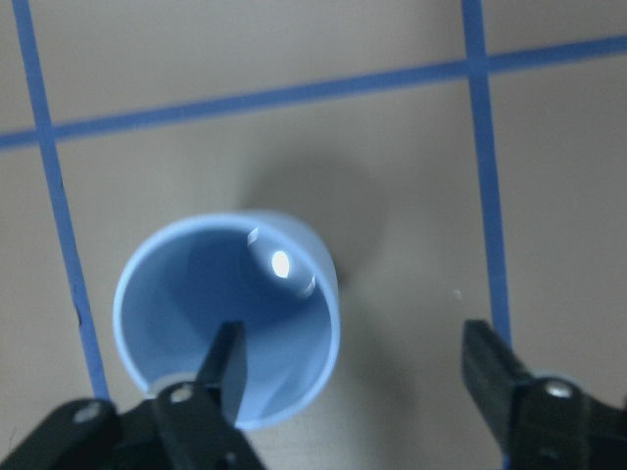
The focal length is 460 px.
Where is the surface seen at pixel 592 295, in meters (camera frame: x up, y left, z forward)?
(-0.033, -0.144, 0.244)

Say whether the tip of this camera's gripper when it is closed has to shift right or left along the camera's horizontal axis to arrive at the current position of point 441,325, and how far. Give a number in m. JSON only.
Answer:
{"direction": "right", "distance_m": 0.055}

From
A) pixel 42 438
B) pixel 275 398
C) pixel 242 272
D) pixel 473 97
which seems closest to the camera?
pixel 42 438

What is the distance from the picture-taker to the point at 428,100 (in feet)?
0.78

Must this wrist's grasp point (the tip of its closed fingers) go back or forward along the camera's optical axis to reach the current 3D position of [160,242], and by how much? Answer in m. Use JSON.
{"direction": "forward", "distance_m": 0.020}

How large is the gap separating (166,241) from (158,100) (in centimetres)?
10.4

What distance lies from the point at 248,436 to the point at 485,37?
0.26m

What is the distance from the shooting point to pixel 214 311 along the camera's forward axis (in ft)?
0.73

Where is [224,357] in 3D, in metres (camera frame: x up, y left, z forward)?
(-0.035, 0.027, 0.130)

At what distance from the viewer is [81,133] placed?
0.841 ft

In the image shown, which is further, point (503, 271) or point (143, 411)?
point (503, 271)

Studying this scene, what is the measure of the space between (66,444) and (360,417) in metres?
0.20

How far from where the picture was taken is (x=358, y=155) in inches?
9.65

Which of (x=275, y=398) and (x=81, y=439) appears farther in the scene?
(x=275, y=398)

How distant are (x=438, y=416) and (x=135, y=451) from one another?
20.3 centimetres

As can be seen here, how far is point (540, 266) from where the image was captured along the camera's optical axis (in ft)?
0.80

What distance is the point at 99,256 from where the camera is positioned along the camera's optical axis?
0.27m

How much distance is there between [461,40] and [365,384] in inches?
7.56

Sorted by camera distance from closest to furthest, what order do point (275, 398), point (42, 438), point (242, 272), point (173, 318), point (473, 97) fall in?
point (42, 438)
point (275, 398)
point (173, 318)
point (473, 97)
point (242, 272)

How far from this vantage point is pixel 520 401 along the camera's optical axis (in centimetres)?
10.9

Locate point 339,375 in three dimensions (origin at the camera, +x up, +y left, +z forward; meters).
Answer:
(-0.081, -0.010, 0.262)

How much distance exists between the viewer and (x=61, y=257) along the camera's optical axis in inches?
10.49

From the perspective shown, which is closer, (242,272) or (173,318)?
(173,318)

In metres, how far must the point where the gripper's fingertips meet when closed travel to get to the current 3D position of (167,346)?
0.08

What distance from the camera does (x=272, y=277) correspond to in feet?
0.85

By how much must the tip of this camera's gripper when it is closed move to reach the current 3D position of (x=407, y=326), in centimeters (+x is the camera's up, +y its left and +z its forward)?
(-1.3, -3.6, 9.5)

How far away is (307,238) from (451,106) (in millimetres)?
102
